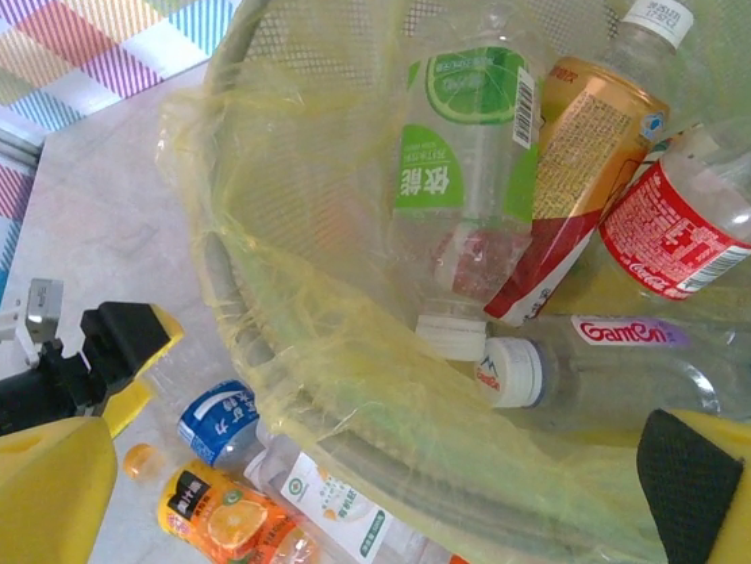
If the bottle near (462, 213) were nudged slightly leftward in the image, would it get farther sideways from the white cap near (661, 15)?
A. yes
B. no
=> A
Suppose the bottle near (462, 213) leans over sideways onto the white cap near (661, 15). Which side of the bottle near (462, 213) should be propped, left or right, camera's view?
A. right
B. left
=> A
